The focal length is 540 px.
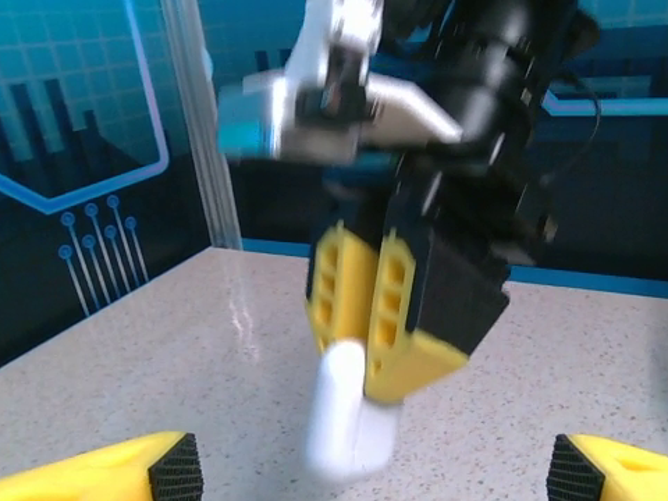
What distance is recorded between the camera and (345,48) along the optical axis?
16.9 cm

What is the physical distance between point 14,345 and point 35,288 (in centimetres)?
7.3

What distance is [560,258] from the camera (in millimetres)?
711

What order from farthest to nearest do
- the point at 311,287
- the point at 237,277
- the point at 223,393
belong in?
the point at 237,277 → the point at 223,393 → the point at 311,287

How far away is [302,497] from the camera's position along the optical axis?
1.324 feet

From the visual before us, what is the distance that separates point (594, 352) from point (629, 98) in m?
0.300

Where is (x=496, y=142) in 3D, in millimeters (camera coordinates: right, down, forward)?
(56, -37, 186)

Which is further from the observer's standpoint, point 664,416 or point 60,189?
point 60,189

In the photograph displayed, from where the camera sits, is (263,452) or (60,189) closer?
(263,452)

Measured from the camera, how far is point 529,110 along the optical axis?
22.6cm

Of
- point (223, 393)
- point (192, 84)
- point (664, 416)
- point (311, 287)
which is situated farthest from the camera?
point (192, 84)

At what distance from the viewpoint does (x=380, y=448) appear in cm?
21.5

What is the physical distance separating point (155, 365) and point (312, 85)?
50.6 centimetres

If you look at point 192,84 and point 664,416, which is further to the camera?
point 192,84

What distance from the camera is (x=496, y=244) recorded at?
21.6cm

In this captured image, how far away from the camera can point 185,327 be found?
67.7 cm

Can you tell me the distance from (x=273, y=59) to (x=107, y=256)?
1.219 ft

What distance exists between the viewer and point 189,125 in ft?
2.918

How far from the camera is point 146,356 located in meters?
0.621

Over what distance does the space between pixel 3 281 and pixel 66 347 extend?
107 millimetres

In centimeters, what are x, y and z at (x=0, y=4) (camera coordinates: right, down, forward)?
(-37.6, -27.8, 63.8)

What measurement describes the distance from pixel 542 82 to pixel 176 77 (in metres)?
0.740

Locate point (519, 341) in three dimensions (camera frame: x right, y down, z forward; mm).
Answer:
(196, 96, 558)
